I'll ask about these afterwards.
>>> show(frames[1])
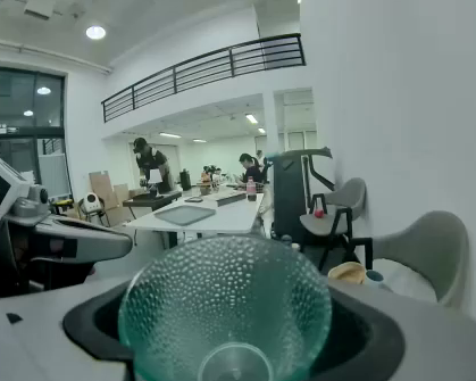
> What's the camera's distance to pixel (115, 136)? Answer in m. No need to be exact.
4.9 metres.
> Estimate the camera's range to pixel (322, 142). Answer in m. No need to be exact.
2.7 metres.
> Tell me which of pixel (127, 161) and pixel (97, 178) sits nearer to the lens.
Pixel (97, 178).
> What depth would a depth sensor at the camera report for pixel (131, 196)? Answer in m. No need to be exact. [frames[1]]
5.6 metres.
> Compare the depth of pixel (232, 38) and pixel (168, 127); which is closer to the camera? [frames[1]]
Pixel (232, 38).
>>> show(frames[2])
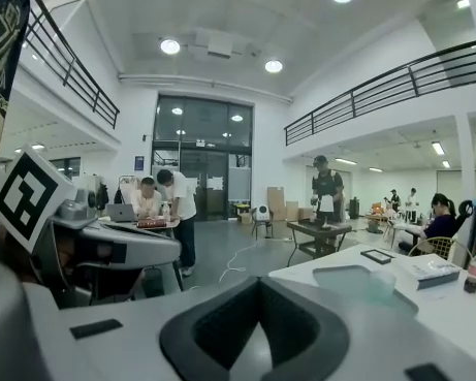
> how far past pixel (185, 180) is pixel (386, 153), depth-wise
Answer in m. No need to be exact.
1.5 metres.
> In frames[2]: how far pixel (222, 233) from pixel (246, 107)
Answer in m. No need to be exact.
4.8 metres.
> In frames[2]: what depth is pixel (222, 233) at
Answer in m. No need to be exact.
3.9 metres.
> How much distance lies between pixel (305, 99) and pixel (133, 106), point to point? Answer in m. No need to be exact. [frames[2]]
5.8 metres.
